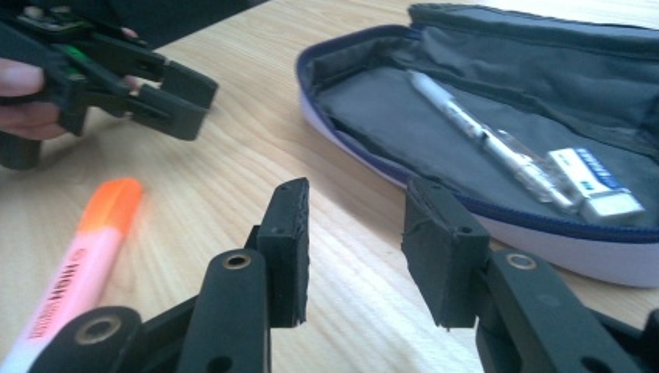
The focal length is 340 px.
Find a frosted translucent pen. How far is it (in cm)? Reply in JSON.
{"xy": [519, 163], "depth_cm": 17.5}
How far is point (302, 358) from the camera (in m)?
0.136
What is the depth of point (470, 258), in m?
0.075
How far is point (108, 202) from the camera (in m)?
0.196
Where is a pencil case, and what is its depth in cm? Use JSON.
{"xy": [555, 78], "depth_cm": 20.5}
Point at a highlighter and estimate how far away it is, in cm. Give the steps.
Location: (72, 297)
Endpoints: (58, 271), (101, 294)
Span in the image = sqrt((101 - 58)**2 + (294 - 271)**2) = 49 px
Physical span ~ 2.4 cm
Distance = focal length * physical span / span in the image = 340 * 2.4 / 49 = 16.7 cm
